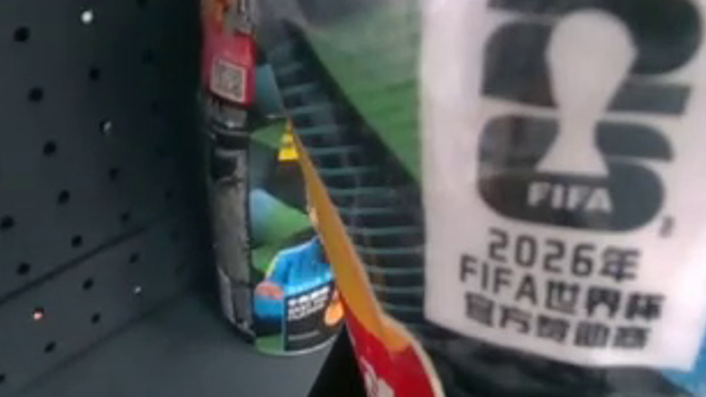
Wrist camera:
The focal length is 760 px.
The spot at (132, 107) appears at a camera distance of 0.346 m.
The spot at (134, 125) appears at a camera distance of 0.352 m.
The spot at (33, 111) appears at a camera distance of 0.312 m.
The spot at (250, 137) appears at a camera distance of 0.320 m.
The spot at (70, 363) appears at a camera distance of 0.384 m.
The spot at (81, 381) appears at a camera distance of 0.377 m.
